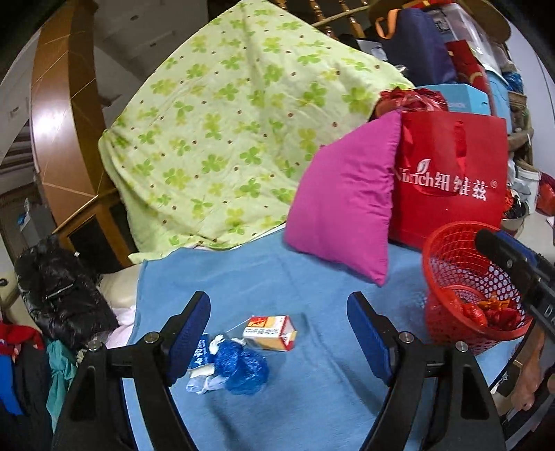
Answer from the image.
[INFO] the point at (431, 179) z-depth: 360 millimeters
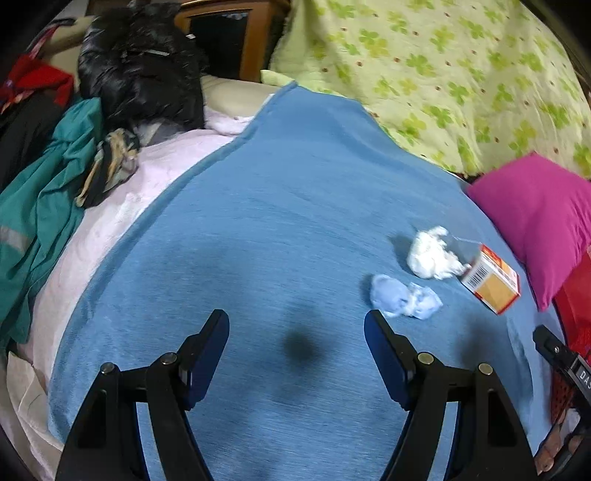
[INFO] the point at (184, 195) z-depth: 254 millimeters
